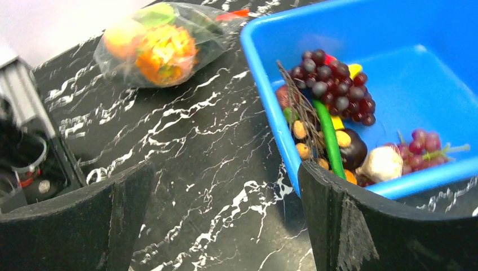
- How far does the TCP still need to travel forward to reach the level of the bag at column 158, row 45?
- 29.8 centimetres
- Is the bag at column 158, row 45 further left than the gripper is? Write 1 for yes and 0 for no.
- 1
